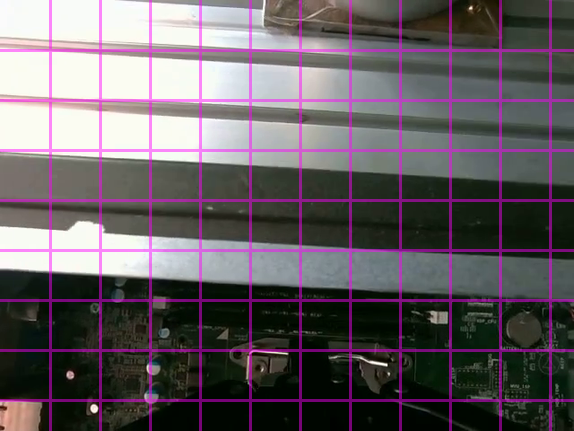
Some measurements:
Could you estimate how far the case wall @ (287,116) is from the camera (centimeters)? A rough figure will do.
24
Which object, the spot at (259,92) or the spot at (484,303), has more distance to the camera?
spot at (259,92)
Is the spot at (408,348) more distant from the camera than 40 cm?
No
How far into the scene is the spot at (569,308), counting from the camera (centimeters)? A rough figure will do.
20
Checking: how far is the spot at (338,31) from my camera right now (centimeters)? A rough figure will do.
24
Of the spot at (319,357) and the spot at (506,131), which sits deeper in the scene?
spot at (506,131)
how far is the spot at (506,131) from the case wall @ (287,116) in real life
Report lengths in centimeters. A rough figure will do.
15
